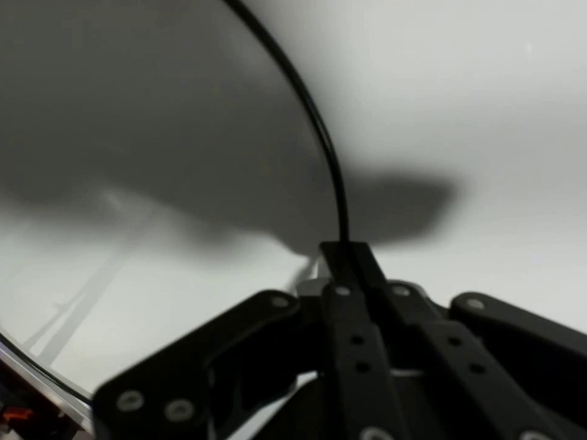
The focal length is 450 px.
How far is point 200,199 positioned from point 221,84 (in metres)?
0.05

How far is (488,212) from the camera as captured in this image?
166 mm

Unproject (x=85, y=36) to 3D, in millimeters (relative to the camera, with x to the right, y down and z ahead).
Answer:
(-74, -65, 156)

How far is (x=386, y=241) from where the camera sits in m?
0.18

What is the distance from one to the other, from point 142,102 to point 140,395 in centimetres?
11.7

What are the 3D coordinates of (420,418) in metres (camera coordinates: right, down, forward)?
(0.023, 0.037, 0.085)

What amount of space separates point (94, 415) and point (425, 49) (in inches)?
5.03

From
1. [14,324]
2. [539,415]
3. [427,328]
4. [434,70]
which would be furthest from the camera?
[14,324]

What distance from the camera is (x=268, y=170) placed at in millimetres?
174

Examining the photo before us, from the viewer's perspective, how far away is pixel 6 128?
189 millimetres

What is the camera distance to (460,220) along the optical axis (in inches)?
6.70

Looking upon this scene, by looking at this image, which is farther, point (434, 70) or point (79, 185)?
point (79, 185)

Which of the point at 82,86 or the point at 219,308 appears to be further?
the point at 219,308

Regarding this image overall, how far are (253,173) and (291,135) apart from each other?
0.02 m

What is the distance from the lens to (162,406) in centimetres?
8.3

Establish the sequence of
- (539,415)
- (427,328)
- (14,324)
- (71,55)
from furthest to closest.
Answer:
1. (14,324)
2. (71,55)
3. (427,328)
4. (539,415)

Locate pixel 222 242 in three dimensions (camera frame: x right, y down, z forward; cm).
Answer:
(-3.2, 1.0, 20.4)

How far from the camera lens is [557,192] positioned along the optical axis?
155mm

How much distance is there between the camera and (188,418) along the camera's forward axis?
8.6cm

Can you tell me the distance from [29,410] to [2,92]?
34.8 centimetres

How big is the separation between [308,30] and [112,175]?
0.351 feet

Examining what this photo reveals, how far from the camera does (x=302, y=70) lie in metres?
0.15

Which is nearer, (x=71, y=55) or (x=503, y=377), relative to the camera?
(x=503, y=377)
